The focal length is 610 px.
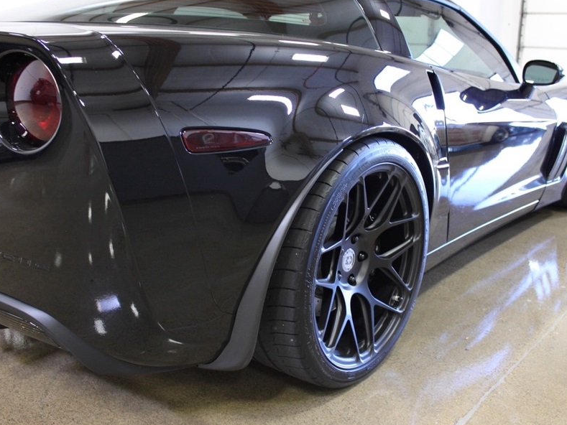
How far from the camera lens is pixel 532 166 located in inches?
108

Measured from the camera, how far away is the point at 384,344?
1.83 meters

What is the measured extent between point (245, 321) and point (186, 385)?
452 millimetres

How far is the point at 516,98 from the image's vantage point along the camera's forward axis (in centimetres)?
258

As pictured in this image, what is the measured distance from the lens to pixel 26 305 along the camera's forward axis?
4.34 feet

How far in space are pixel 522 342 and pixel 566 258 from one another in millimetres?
1009

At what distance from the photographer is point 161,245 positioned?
4.10ft

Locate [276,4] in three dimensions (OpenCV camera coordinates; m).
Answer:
(-0.02, -0.64, 1.86)

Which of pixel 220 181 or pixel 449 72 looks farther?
pixel 449 72

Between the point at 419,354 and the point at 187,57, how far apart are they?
1.20 meters

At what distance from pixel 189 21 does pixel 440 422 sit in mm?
1266

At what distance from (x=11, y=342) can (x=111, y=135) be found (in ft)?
3.72

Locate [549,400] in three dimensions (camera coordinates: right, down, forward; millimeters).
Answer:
(744, 527, 1699)

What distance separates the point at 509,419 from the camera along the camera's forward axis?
161 cm

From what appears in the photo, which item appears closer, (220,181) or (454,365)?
(220,181)

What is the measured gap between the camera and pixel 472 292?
7.96 ft

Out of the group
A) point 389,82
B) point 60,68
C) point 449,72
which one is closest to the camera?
point 60,68

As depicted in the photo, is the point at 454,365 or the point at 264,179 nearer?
the point at 264,179

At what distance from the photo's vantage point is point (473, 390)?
5.71 feet

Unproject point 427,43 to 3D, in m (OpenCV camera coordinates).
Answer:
(0.56, -0.66, 2.33)

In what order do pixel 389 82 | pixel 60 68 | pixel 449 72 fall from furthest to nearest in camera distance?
pixel 449 72 → pixel 389 82 → pixel 60 68

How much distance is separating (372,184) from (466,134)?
58 cm

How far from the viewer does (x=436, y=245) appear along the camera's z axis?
6.85 feet
